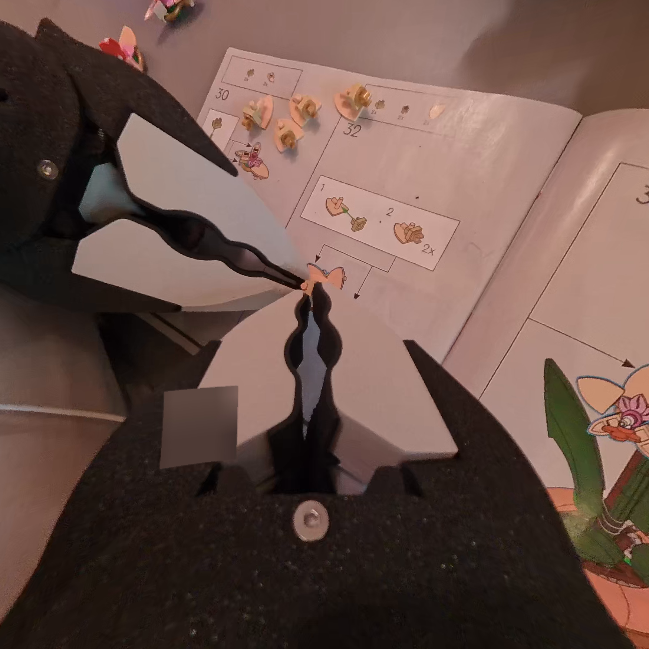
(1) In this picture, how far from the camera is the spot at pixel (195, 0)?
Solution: About 19.6 centimetres.
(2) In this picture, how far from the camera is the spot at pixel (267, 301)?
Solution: About 13.9 centimetres.
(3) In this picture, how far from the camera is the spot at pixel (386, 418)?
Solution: About 7.2 centimetres.
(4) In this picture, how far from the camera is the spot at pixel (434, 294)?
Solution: About 13.4 centimetres.
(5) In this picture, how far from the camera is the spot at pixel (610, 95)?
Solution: About 12.0 centimetres.
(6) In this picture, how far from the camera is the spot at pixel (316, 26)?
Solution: About 16.4 centimetres.
